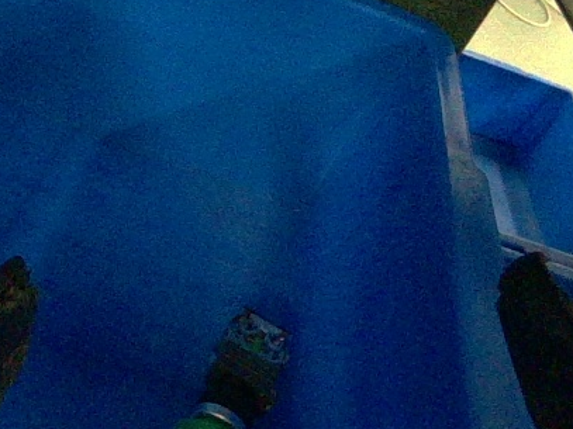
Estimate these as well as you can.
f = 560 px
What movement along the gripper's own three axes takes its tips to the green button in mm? left 2, down 173 and forward 97
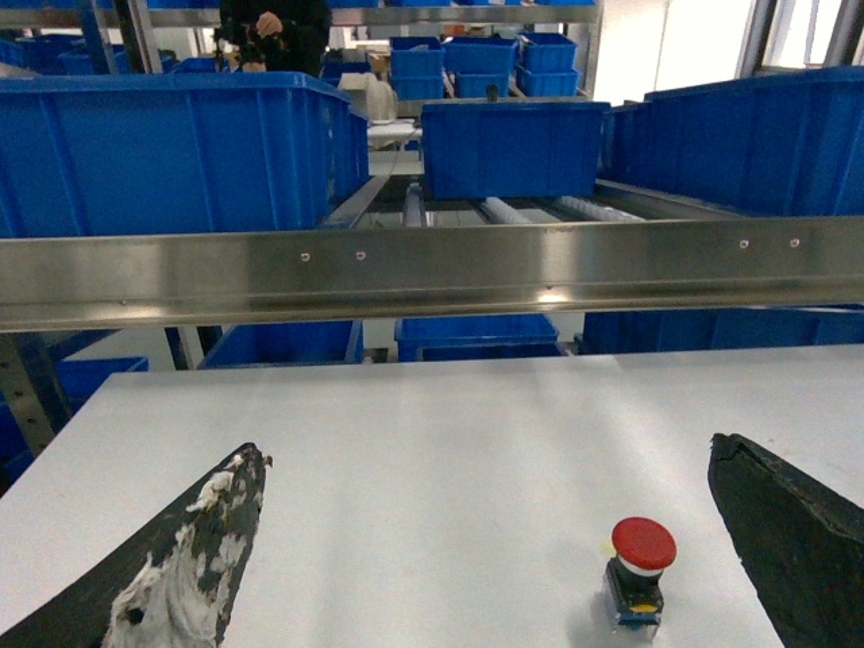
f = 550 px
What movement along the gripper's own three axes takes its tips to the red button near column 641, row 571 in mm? right 110, down 218 and forward 133
